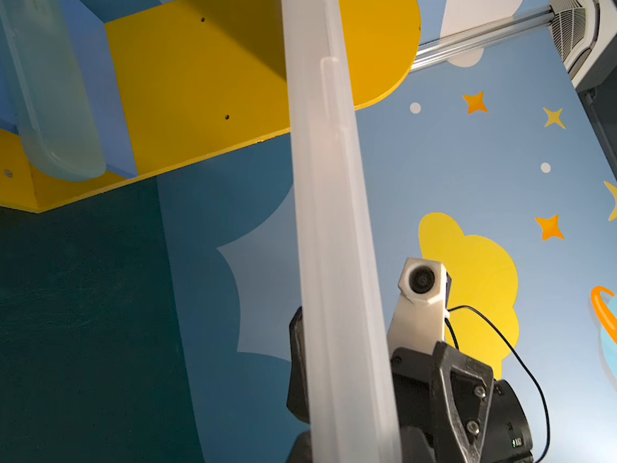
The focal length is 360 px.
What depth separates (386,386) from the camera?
0.084m

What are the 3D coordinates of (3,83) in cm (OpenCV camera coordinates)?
(-24.4, -11.4, 34.4)

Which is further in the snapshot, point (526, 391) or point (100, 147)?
point (526, 391)

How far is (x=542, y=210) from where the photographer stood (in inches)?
26.82

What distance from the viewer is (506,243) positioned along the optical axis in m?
0.687

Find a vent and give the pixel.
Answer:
(579, 20)

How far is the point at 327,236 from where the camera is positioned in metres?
0.092

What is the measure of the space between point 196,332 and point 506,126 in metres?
0.781

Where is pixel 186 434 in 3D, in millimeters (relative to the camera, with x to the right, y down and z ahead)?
(-212, 343, 700)

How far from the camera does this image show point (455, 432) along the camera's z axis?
184 millimetres

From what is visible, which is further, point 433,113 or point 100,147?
point 433,113

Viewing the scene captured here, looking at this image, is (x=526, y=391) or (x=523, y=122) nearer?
(x=526, y=391)

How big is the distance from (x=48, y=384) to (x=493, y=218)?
0.745 meters

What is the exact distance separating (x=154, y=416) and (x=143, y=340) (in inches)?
4.50

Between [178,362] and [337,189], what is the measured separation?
2.386 ft

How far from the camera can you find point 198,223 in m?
0.847

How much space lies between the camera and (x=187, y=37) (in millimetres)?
496

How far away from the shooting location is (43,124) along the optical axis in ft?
1.141
